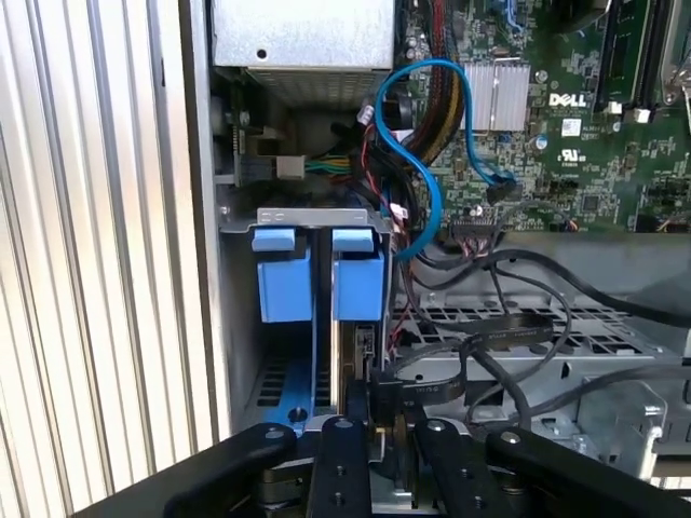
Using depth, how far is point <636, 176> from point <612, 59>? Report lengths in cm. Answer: 8.4cm.
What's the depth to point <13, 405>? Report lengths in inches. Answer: 14.3in.
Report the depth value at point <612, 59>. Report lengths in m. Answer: 0.276m.
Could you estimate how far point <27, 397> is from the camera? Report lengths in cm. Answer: 36.2cm.
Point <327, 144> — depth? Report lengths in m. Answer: 0.299m.
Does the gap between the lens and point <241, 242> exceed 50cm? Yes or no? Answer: No.
